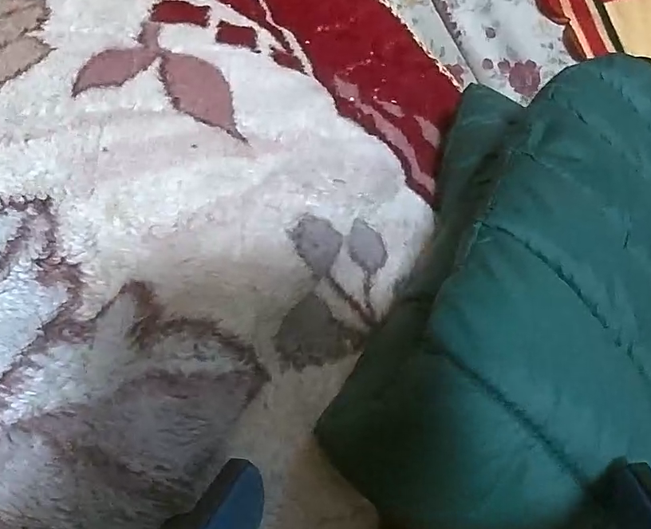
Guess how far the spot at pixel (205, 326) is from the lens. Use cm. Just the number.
12.7
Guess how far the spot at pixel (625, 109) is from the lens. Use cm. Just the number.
18.0
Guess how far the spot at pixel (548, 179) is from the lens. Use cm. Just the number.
14.6
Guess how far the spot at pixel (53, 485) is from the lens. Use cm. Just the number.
8.9
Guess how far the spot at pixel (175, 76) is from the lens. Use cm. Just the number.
19.0
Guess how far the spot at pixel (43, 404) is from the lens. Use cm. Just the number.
9.9
